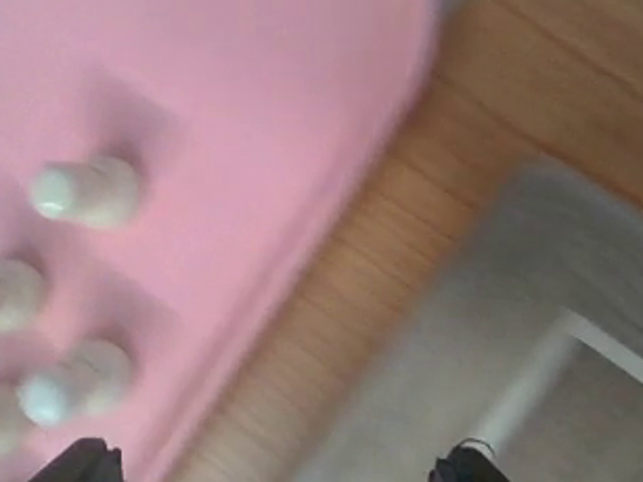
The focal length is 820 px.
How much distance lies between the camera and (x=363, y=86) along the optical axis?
0.168m

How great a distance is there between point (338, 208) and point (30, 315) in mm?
74

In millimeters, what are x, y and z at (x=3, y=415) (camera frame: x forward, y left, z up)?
(179, 70, -39)

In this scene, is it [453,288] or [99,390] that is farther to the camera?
[99,390]

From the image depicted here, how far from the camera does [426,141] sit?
0.558 ft

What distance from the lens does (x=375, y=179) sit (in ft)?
0.564

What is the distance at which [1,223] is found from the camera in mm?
184

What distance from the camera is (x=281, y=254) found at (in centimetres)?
17.0

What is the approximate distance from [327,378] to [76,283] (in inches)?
2.35

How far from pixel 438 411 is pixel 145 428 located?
6.8 cm

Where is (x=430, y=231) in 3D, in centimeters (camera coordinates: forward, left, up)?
(17.1, -2.2, 0.2)

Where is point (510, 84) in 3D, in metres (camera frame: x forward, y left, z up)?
(0.167, -0.038, 0.032)

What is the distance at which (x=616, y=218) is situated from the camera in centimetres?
14.2

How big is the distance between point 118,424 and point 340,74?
0.090 m

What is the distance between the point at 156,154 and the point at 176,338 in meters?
0.040

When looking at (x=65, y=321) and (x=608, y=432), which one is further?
(x=65, y=321)

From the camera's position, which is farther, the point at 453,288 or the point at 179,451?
the point at 179,451

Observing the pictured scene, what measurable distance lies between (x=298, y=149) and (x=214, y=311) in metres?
0.039

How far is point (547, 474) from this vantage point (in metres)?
0.146

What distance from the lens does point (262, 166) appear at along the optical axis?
0.569 feet

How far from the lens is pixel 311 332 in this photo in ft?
0.577
